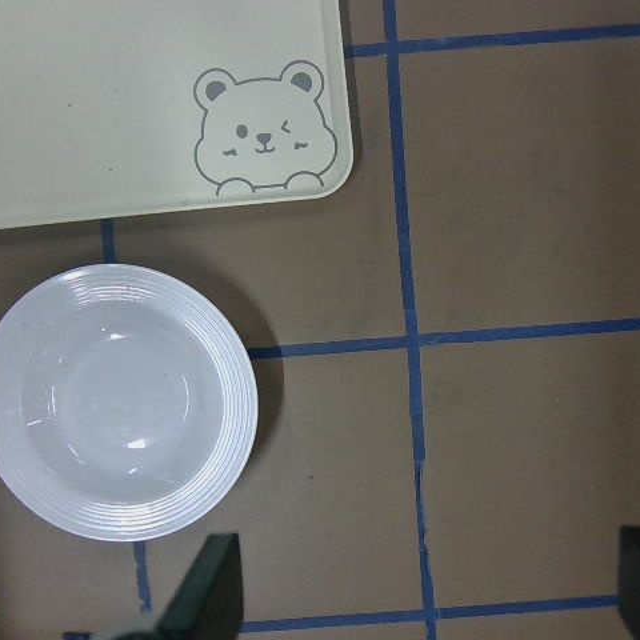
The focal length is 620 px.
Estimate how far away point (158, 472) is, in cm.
51.6
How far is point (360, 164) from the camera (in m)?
0.506
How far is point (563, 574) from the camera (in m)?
0.537
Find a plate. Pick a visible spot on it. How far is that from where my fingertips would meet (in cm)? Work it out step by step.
Where the fingertips would meet: pixel (427, 547), depth ~ 16.0 cm
Plate: pixel (119, 419), depth ~ 51.6 cm
Forward = object depth - fingertip depth = 51.6 - 16.0 = 35.6 cm
Right of the fingertips ~ -23.4 cm
Down from the fingertips ~ 2.7 cm
Distance = sqrt(forward**2 + right**2 + down**2) = sqrt(35.6**2 + (-23.4)**2 + 2.7**2) = 42.7 cm
